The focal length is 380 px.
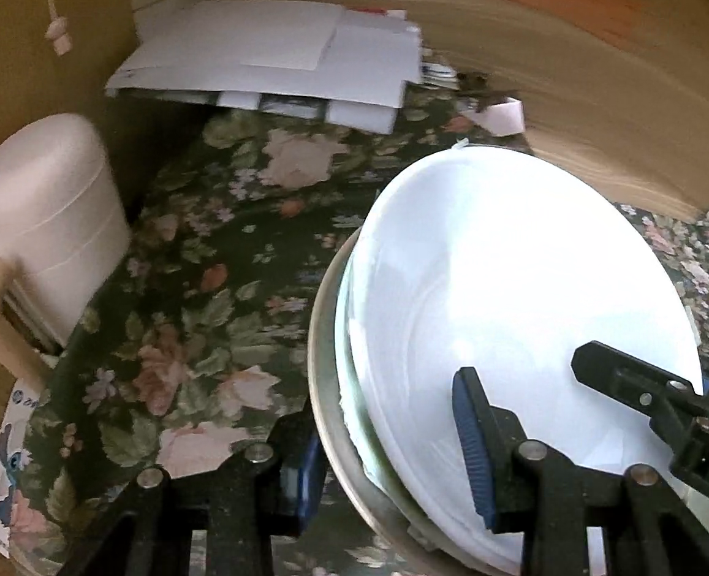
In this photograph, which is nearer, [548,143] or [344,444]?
[344,444]

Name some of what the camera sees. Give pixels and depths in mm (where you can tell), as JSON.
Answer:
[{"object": "pink lidded jug", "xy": [48, 220]}, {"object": "wooden wall", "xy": [581, 73], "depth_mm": 312}, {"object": "white plate", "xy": [520, 282], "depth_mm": 142}, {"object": "floral tablecloth", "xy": [183, 331], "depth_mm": 234}, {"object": "grey-rimmed bowl", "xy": [330, 416], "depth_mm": 88}]

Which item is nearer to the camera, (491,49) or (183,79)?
(183,79)

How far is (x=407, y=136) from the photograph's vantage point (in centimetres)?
26.9

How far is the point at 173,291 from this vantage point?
243mm

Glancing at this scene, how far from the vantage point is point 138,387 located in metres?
0.199

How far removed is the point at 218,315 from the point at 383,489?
0.187m

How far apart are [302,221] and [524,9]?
0.307m

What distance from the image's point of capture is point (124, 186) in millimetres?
243

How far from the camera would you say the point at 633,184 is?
0.405 meters

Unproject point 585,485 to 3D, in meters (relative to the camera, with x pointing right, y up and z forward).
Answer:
(0.049, -0.044, 0.062)

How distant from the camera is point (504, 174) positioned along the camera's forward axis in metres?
0.128

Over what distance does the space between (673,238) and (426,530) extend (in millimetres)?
589

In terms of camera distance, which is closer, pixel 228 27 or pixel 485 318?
pixel 485 318

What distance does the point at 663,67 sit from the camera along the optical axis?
268mm

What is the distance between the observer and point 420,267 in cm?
12.8

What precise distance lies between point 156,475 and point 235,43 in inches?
10.19

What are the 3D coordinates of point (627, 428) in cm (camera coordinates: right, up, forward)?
(10.7, -5.7, 11.3)
